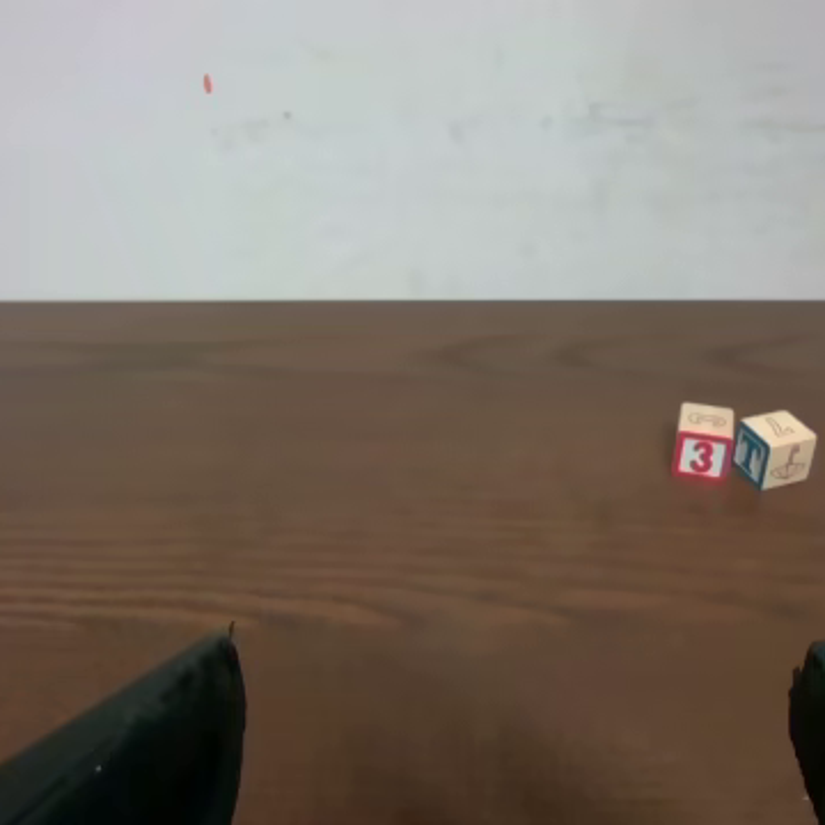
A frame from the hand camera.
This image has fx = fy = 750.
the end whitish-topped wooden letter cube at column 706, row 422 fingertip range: 326 millimetres
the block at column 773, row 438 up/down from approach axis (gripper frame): 112 millimetres down
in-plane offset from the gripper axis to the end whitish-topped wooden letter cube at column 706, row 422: 100 millimetres right and 110 millimetres down
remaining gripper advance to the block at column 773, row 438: 274 millimetres
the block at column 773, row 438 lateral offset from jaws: 132 millimetres right
